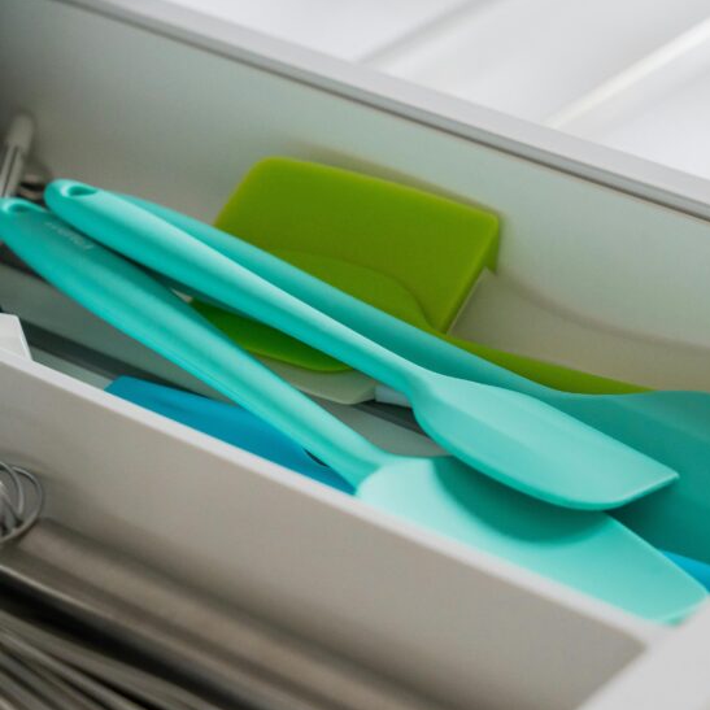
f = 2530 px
The teal spatula handle @ (351, 306) appears at a camera distance of eighty-two centimetres.
